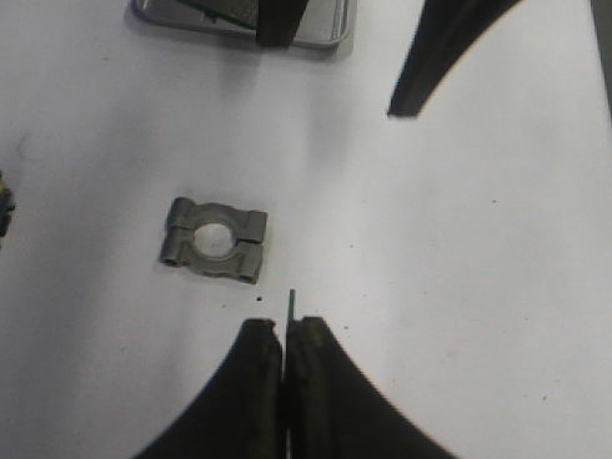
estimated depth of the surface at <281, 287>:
13.1in
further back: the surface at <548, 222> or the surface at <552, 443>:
the surface at <548, 222>
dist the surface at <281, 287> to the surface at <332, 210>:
2.3in
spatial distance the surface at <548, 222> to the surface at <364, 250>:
4.5in
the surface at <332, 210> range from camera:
14.1in
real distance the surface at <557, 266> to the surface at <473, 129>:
4.0in
